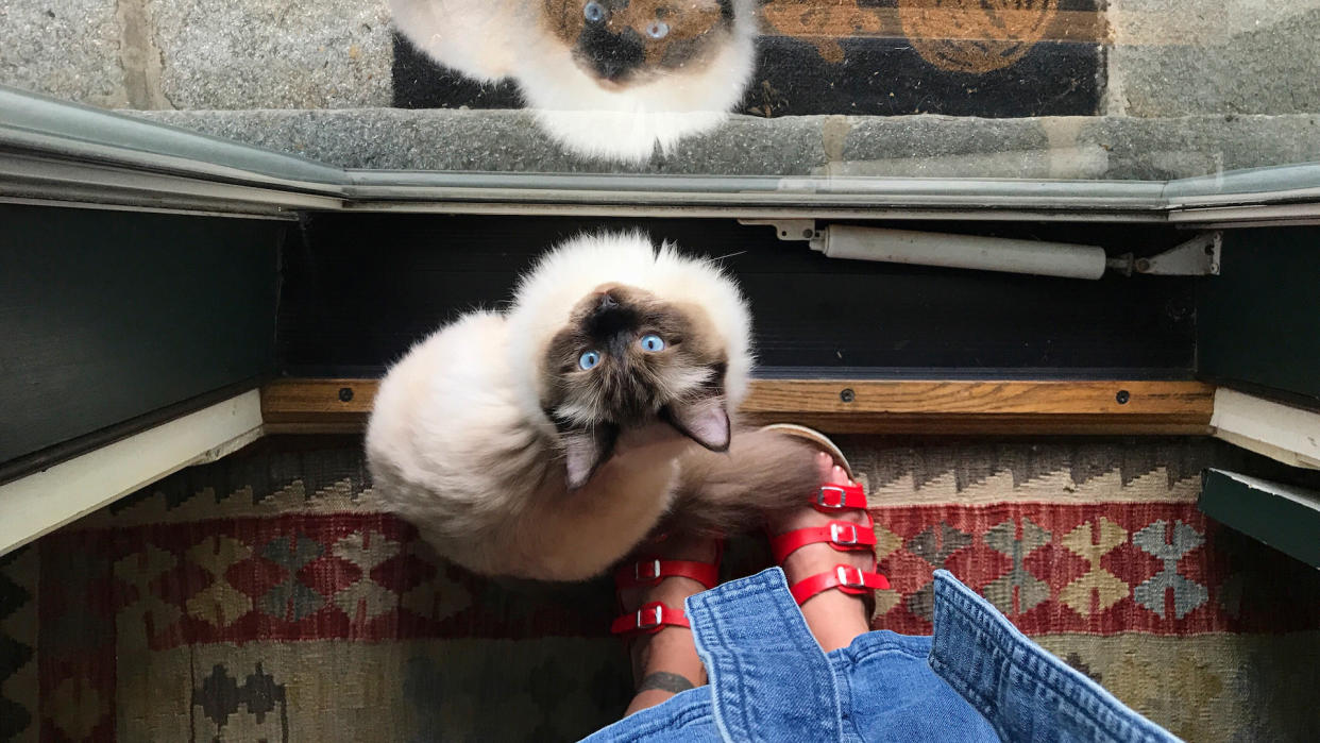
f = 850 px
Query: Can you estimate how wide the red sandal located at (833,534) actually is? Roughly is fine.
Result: Roughly 10 centimetres
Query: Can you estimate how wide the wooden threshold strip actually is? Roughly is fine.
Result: Roughly 4 centimetres
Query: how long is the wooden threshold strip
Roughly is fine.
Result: Roughly 91 centimetres
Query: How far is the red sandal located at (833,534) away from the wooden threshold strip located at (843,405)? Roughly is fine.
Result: Roughly 12 centimetres
